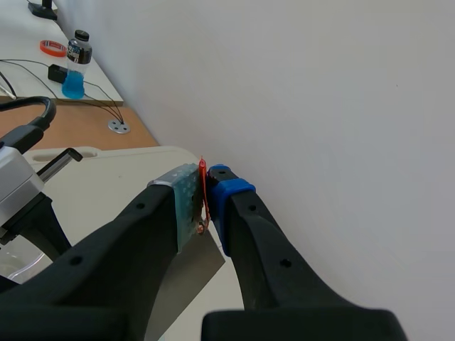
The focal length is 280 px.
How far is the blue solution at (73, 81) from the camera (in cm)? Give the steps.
Real span ≈ 9.4 cm
Opposite edges: (71, 98), (76, 71)
Apparent span = √((76 - 71)² + (98 - 71)²) = 27 px
Depth = focal length × real span / apparent span = 280 × 9.4 / 27 = 97.5 cm
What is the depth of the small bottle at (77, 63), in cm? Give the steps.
Real span ≈ 22.6 cm
Opposite edges: (73, 98), (82, 31)
Apparent span = √((82 - 73)² + (98 - 31)²) = 68 px
Depth = focal length × real span / apparent span = 280 × 22.6 / 68 = 93.1 cm
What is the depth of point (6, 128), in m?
0.73
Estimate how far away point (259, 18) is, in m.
0.64
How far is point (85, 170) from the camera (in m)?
0.49
